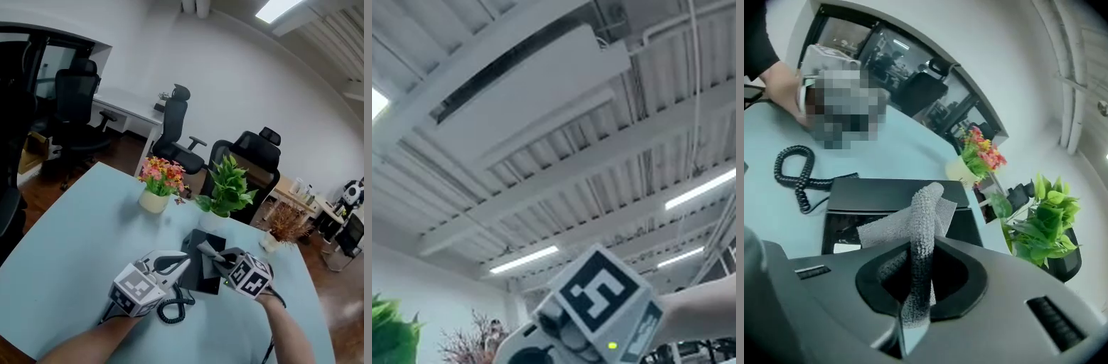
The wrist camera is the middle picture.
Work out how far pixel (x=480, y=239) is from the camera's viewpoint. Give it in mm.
3911 millimeters
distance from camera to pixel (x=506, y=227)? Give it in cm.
388.5 centimeters
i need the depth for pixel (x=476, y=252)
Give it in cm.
418.4 centimeters
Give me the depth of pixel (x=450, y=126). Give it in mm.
2222 millimeters
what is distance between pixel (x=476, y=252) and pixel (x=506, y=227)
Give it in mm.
903 millimeters
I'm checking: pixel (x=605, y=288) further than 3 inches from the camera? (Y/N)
Y
